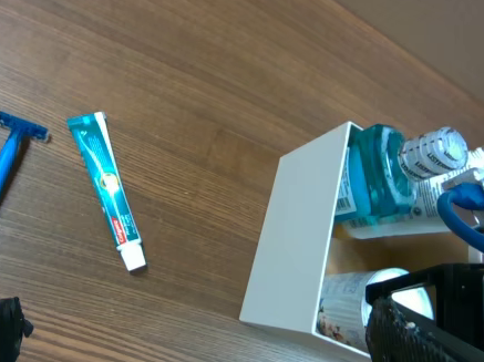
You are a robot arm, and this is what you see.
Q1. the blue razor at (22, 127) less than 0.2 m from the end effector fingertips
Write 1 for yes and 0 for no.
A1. 0

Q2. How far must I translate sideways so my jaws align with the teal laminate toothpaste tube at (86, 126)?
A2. 0.097 m left

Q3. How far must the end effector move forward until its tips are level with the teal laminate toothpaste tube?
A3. about 0.238 m

